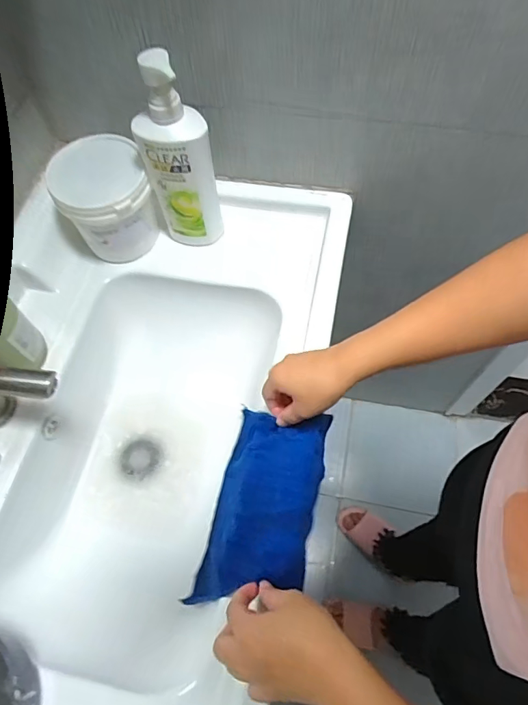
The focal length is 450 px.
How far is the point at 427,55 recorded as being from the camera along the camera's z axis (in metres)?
0.47

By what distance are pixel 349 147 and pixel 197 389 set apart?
40.0cm

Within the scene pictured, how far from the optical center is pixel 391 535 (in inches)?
44.17

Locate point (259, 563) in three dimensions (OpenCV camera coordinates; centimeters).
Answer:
(-0.4, 20.8, 44.4)

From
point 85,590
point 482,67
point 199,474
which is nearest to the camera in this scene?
point 482,67

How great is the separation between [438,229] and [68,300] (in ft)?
1.80

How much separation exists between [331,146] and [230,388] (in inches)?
14.42

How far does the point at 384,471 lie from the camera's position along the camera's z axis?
129.9 centimetres

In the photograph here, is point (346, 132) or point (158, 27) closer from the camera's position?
point (158, 27)

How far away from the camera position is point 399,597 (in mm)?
1083

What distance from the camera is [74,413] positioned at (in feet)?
2.08

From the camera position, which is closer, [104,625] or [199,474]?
[104,625]

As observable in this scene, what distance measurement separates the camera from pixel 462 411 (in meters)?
1.30

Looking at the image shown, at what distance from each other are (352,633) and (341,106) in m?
1.09

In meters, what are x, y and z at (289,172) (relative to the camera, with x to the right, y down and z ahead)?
(0.037, -0.257, 0.646)

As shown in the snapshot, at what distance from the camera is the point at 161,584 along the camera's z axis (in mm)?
557

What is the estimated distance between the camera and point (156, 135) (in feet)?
1.64

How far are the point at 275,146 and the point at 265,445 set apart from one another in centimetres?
39.5

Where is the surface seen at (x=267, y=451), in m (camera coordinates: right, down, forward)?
(0.003, 0.111, 0.506)

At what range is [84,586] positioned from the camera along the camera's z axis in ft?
1.76

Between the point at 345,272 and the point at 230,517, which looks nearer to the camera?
the point at 230,517

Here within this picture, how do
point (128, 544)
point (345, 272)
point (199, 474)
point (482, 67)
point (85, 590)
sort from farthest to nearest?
point (345, 272) > point (199, 474) > point (128, 544) > point (85, 590) > point (482, 67)

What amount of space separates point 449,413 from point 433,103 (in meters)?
0.97
